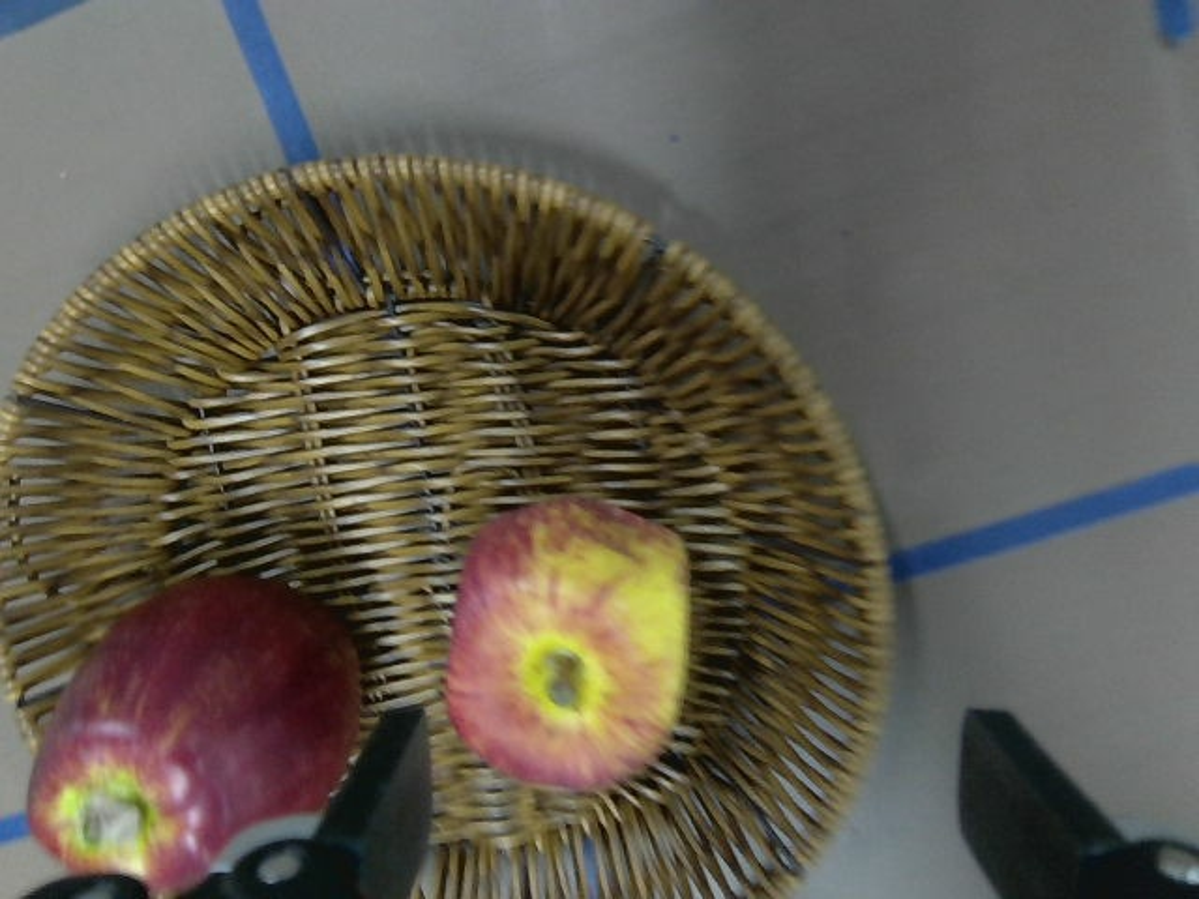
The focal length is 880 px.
Question: Please work out how wide the apple at column 572, row 609 is. (in cm) Tell me briefly.
Answer: About 5.9 centimeters.

